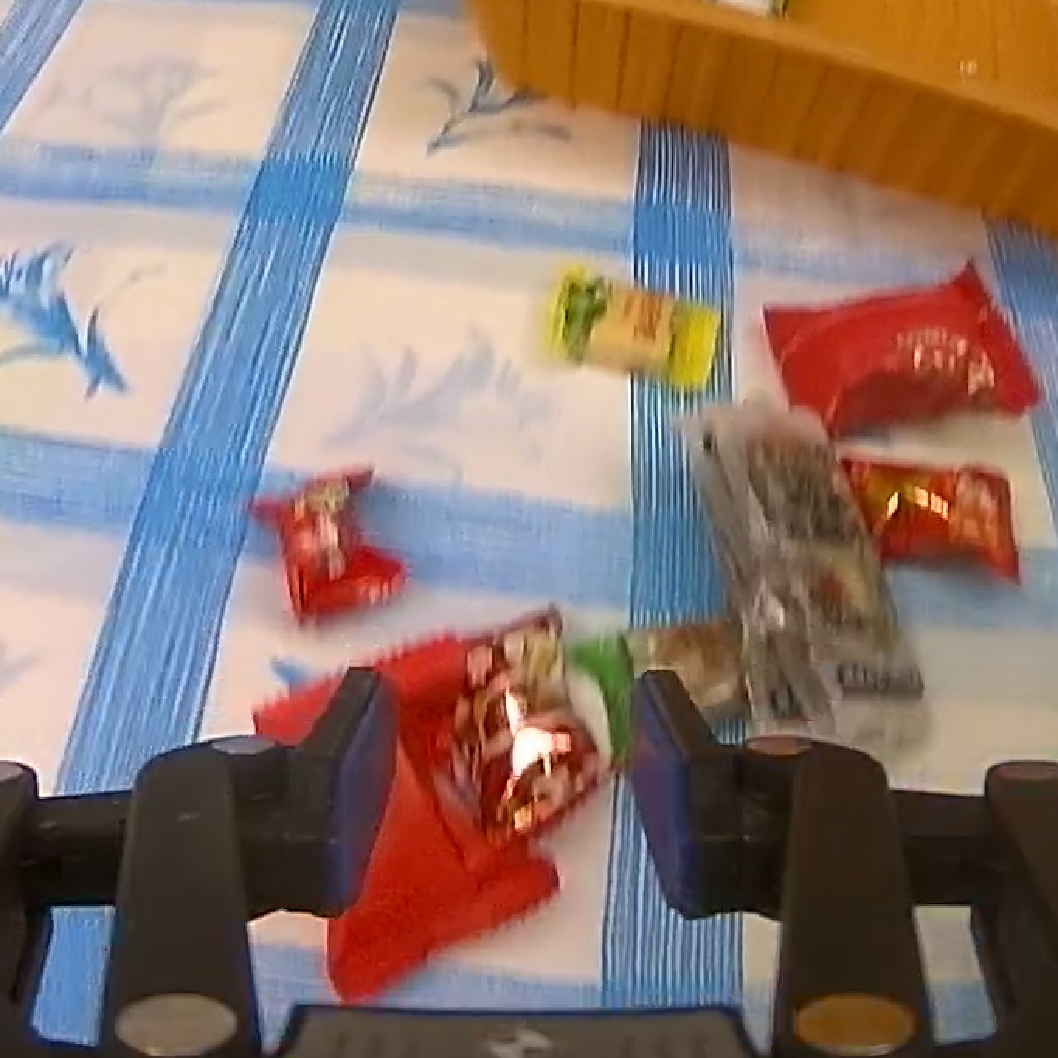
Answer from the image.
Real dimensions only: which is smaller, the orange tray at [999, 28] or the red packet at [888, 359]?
the red packet
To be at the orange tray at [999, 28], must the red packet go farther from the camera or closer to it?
farther
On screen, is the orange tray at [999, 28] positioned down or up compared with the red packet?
up
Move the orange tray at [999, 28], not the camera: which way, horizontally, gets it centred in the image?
left
